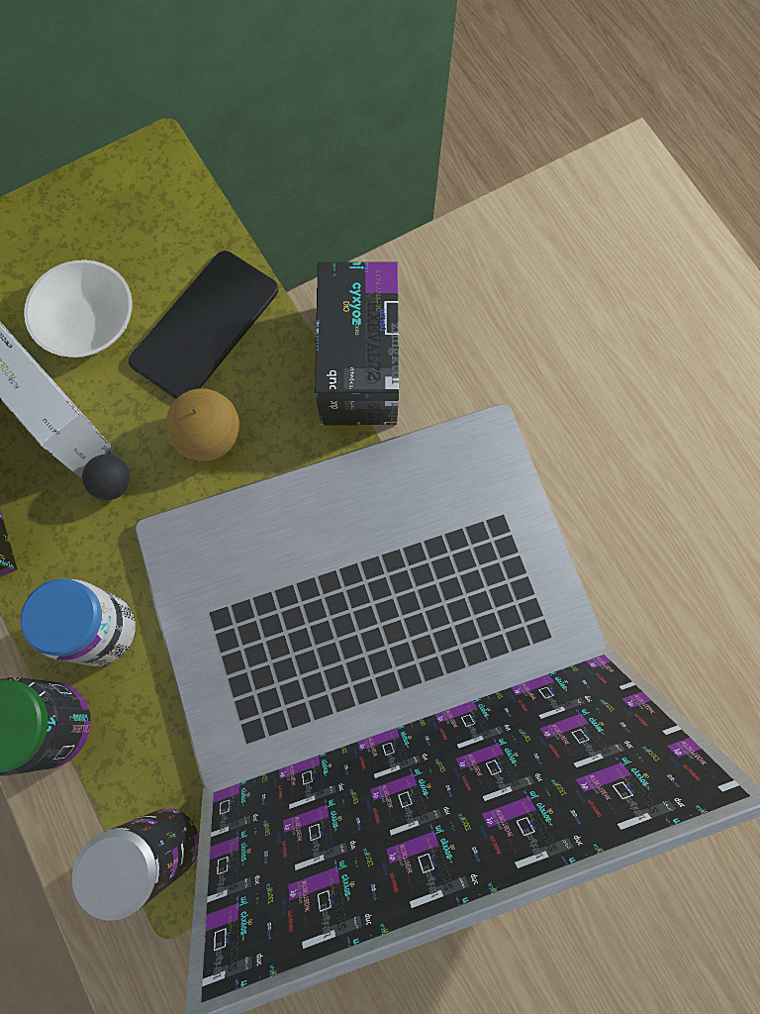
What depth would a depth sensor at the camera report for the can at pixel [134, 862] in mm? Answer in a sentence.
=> The image puts the can at pixel [134, 862] at a depth of 501 mm.
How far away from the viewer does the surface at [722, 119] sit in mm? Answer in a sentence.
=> From the lens, the surface at [722, 119] is about 1838 mm away.
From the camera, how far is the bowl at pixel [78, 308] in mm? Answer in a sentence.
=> The image puts the bowl at pixel [78, 308] at a depth of 745 mm.
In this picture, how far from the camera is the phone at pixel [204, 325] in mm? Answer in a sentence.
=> In this image, the depth of the phone at pixel [204, 325] is roughly 736 mm.
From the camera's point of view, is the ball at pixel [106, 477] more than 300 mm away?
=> Yes
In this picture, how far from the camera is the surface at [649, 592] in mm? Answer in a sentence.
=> Along the camera's viewing axis, the surface at [649, 592] is 682 mm out.
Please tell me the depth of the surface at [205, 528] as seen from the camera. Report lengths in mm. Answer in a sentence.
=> The depth at the surface at [205, 528] is 683 mm.
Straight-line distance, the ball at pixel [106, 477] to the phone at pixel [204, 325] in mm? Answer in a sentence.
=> Measured point to point, the ball at pixel [106, 477] and the phone at pixel [204, 325] are 173 mm apart.
